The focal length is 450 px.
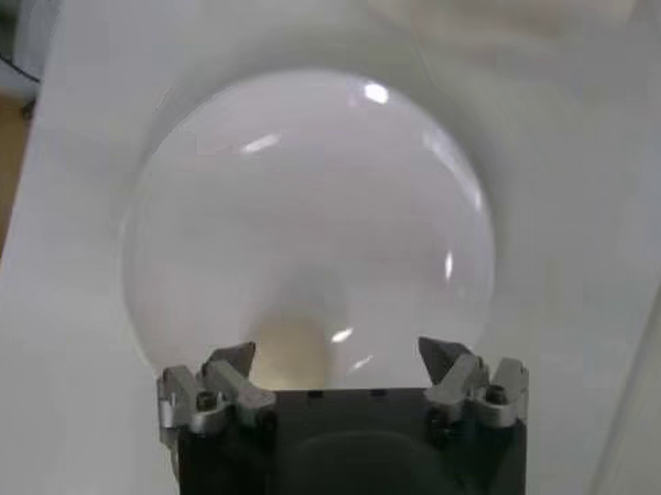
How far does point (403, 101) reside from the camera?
1.194 ft

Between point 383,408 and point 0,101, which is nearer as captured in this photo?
point 383,408

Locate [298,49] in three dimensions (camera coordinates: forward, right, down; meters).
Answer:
(0.376, -0.027, -0.167)

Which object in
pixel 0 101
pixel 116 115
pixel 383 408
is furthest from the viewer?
pixel 0 101

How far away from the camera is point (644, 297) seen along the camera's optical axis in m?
0.435

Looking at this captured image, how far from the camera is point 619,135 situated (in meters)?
0.416

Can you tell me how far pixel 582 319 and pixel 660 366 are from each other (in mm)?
103

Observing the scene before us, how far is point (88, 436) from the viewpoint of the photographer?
0.381m

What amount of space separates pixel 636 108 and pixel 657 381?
10.71 inches

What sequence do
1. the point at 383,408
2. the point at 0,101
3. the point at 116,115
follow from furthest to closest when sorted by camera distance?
the point at 0,101
the point at 116,115
the point at 383,408

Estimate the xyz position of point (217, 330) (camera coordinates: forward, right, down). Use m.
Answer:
(0.383, -0.098, 0.072)

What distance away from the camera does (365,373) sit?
406 mm

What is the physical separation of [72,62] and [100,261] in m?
0.162

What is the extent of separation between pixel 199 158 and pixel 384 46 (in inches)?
7.25

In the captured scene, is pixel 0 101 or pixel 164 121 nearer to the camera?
pixel 164 121

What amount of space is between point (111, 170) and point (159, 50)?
10.6cm

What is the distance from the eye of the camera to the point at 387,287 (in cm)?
40.0

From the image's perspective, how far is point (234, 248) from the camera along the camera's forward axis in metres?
0.380

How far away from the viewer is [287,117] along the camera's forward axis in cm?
36.4

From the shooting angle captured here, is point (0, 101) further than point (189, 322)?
Yes

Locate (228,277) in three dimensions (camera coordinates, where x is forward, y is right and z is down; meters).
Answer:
(0.381, -0.088, 0.026)

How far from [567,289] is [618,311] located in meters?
0.060

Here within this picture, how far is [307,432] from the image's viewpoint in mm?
145
